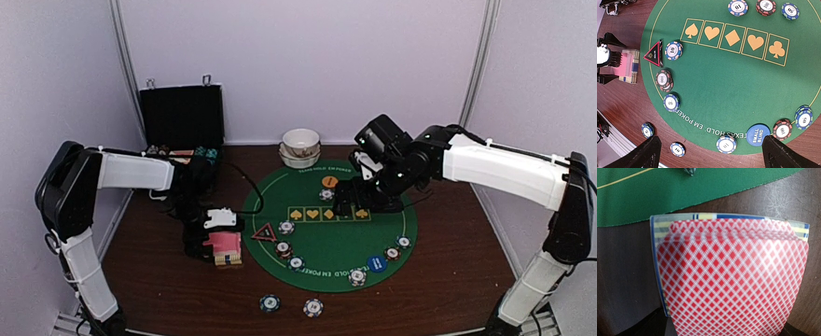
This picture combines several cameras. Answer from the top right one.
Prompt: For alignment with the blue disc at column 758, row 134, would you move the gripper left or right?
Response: Right.

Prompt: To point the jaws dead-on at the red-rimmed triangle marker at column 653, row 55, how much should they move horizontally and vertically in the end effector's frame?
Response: The move is 13.4 cm left and 2.7 cm up.

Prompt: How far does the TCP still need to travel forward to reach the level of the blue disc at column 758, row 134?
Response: Still 9.2 cm.

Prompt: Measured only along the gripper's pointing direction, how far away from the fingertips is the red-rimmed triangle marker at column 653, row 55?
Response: 20.8 cm from the fingertips.

